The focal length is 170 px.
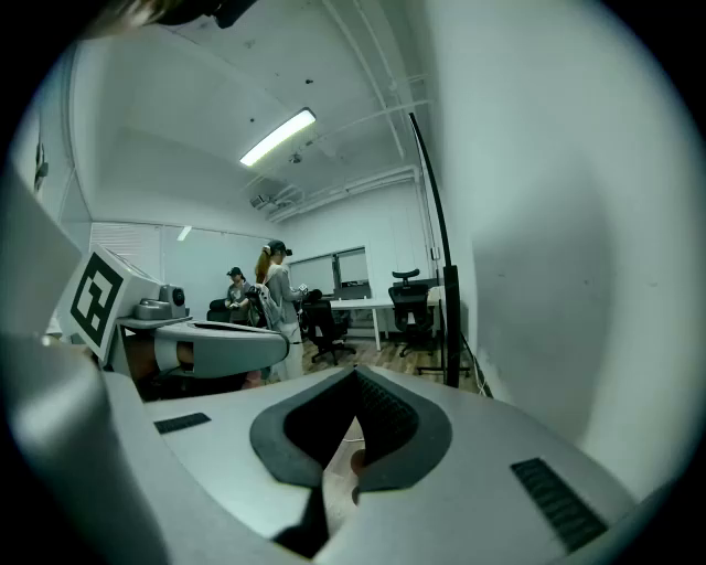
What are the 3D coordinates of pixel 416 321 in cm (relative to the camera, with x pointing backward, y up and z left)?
(-208.4, -52.6, -80.7)

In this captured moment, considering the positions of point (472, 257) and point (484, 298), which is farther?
point (472, 257)

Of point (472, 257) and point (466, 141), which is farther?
point (472, 257)

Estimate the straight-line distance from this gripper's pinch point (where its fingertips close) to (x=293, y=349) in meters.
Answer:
1.556

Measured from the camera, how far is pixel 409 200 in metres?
2.836

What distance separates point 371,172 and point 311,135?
1287 millimetres

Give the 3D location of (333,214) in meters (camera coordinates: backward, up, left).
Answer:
(-3.476, 1.464, 0.464)

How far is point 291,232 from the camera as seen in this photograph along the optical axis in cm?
401.1

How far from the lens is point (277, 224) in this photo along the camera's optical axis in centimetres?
403.7

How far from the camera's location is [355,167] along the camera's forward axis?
3.156 meters

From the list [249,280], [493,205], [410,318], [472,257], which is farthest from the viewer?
[249,280]

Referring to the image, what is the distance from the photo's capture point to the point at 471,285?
5.735 ft

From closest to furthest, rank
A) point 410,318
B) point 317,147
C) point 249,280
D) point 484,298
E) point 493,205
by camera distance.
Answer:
point 493,205
point 484,298
point 410,318
point 317,147
point 249,280

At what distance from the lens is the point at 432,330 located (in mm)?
2542

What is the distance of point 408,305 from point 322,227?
100.98 inches

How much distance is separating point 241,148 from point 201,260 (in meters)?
2.148

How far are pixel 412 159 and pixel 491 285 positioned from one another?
2950 mm

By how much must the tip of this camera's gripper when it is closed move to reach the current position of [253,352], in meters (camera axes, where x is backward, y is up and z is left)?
(-0.011, -0.005, 0.076)

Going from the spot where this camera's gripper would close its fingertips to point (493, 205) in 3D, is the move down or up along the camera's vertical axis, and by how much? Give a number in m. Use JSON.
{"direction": "up", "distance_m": 0.581}

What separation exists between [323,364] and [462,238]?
261.5 cm

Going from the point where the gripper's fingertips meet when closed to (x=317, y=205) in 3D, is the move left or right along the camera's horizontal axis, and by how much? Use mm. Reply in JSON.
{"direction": "left", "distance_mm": 809}

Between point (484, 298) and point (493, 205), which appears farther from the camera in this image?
point (484, 298)

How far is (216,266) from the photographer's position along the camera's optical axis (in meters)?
2.641

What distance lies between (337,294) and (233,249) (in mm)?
2378

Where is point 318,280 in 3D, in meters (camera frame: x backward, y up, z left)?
(-3.836, 0.018, 0.857)

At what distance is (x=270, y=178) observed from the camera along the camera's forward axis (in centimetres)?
312.6

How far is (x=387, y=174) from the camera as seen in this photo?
2.665 metres
